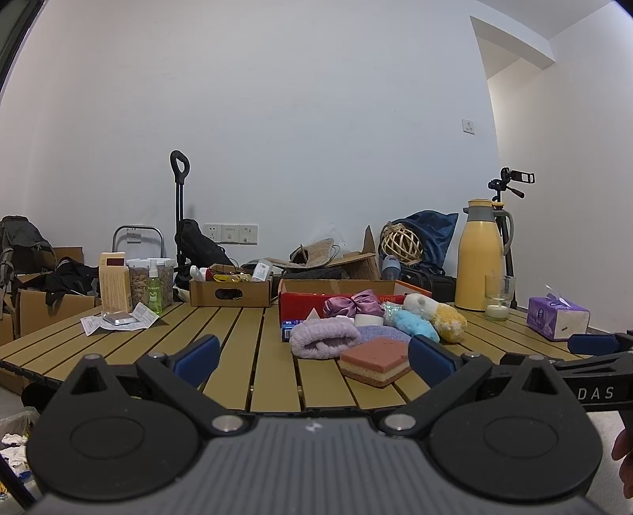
How far back from the lens is the point at (209, 210)?
A. 1.28 meters
B. 2.74 meters
C. 5.87 meters
Answer: A. 1.28 meters
Report the depth value at the point at (77, 238).
A. 2.15 meters
B. 1.18 meters
Answer: B. 1.18 meters
Please estimate how far the point at (77, 238) lies from the point at (408, 87).
A. 3.23 meters
B. 1.97 meters
Answer: B. 1.97 meters
How much is the distance from the point at (123, 152) to the point at (196, 103)?
A. 0.45 meters
B. 0.80 meters
C. 0.25 meters
Answer: A. 0.45 meters
Could you tell me how far apart the point at (209, 210) and the point at (184, 392) really are?
A. 1.32 meters
B. 2.91 meters
Answer: A. 1.32 meters
Give me the range from the camera to the point at (474, 140).
A. 0.81 meters
B. 1.41 meters
Answer: B. 1.41 meters
what depth is the point at (408, 87) at
A. 1.35 meters
B. 0.64 meters
C. 2.84 meters
Answer: A. 1.35 meters
